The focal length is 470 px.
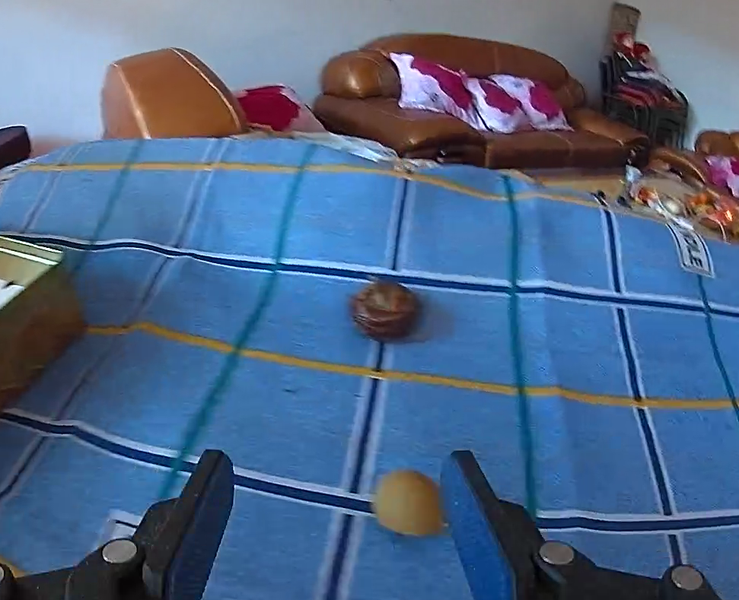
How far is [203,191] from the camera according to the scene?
33.5 centimetres

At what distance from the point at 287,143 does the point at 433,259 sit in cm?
15.6

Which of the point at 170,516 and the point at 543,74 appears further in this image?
the point at 543,74

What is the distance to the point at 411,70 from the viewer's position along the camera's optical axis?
2.229m

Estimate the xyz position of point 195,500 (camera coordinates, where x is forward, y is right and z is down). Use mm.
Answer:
(84, -35, 41)

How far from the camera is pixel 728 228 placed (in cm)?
138.8

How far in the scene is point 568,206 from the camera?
31.8 cm

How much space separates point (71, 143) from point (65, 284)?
2351mm

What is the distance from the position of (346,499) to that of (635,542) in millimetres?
135

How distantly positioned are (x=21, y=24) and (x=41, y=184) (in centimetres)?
216.9

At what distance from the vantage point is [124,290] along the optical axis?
0.287 metres

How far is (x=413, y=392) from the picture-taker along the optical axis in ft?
0.779

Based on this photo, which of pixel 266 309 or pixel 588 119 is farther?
pixel 588 119

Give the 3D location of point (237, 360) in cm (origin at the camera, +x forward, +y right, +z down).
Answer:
(24.5, -7.1, 3.2)

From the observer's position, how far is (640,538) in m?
0.167

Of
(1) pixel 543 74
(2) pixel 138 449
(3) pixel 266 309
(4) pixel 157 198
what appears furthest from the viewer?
(1) pixel 543 74

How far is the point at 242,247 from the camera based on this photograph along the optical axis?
31.7 cm

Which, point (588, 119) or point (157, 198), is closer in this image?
point (157, 198)

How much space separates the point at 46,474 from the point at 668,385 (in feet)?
1.143

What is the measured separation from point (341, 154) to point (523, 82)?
9.089ft

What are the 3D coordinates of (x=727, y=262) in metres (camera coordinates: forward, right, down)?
(0.300, 0.295, -0.038)

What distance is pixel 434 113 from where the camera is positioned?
6.969 feet

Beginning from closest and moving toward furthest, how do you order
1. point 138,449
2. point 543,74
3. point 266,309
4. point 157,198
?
point 138,449, point 266,309, point 157,198, point 543,74
